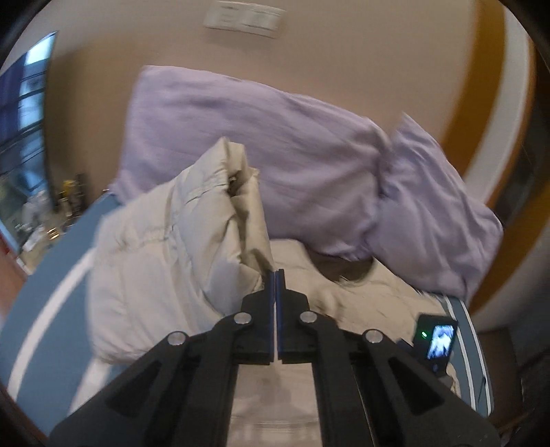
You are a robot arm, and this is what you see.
Give the pixel coordinates of the small lit screen.
=> column 435, row 340
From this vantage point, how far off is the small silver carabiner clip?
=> not in the image
Find the distance between the spot at column 424, row 178 and the camera.
=> ~401 mm
